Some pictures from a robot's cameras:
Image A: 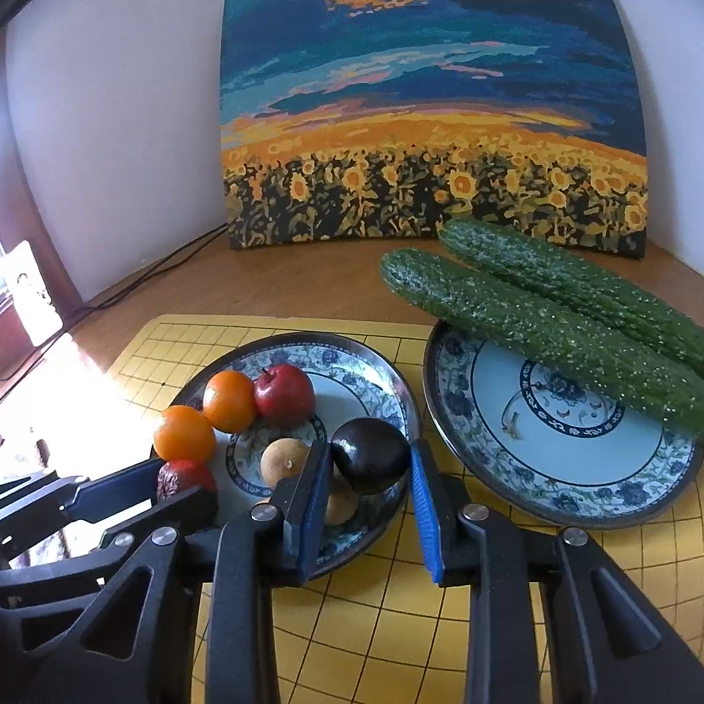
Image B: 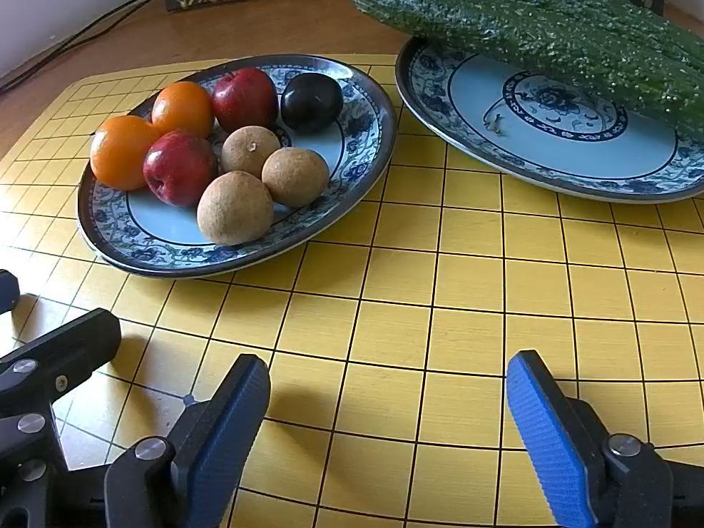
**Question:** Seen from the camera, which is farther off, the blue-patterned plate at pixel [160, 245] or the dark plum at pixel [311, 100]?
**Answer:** dark plum

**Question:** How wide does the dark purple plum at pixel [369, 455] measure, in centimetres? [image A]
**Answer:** 2.6

